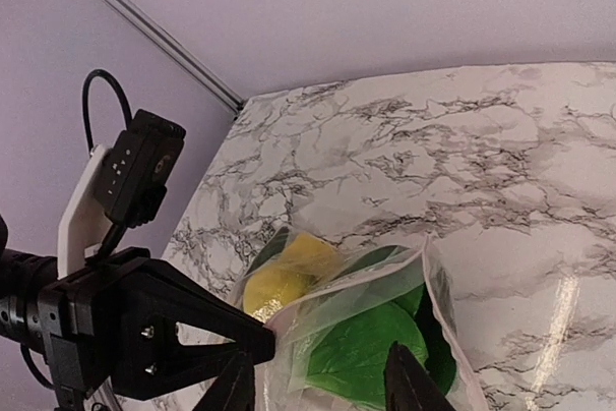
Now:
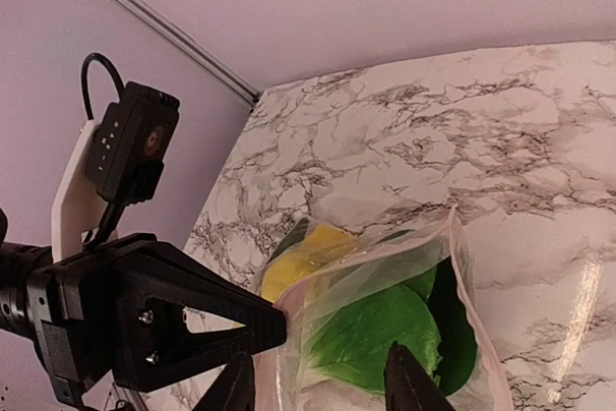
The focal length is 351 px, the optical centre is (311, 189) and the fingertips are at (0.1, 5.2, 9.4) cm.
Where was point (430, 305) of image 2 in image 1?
[417, 322]
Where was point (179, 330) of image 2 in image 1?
[171, 342]
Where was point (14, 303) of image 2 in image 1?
[14, 311]
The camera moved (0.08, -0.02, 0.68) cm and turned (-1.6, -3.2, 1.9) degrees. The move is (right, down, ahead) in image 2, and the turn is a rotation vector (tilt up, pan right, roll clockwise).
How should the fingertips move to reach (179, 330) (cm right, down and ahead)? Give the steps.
In image 1: (171, 342)
Lens distortion: too large to triangulate
Depth ≈ 16.2 cm
Right of the camera ≈ -6.8 cm
Down from the camera ≈ 7.2 cm
Offset = (right, down, depth) - fingertips = (-6.8, 7.2, 16.2) - (0.1, 5.2, 9.4) = (-6.9, 2.0, 6.8) cm
Would closing now pinch that exact spot? no
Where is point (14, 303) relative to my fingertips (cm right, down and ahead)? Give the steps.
In image 1: (14, 311)
Lens distortion: too large to triangulate
Depth ≈ 13.1 cm
Right of the camera ≈ -15.6 cm
Down from the camera ≈ 6.0 cm
Offset = (right, down, depth) - fingertips = (-15.6, 6.0, 13.1) - (0.1, 5.2, 9.4) = (-15.7, 0.8, 3.7) cm
Would closing now pinch that exact spot? no
